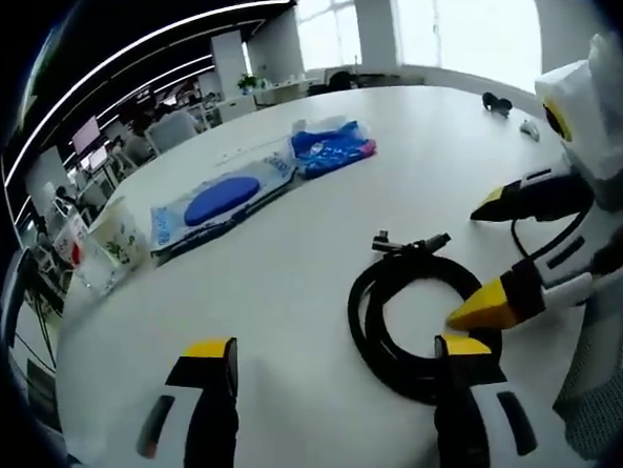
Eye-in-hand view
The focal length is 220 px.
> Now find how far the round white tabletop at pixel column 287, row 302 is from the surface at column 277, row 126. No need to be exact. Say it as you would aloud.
Fifty-three centimetres
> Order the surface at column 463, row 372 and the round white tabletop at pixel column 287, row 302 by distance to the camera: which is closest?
The surface at column 463, row 372
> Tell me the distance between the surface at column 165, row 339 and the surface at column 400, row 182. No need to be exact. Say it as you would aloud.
Thirty centimetres
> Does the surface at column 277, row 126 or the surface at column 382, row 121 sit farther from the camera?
The surface at column 277, row 126
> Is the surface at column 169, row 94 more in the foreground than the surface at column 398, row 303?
No
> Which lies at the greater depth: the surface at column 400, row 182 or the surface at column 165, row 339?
The surface at column 400, row 182
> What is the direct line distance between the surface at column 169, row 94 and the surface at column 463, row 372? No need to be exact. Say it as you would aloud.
Six hundred seventy-six centimetres
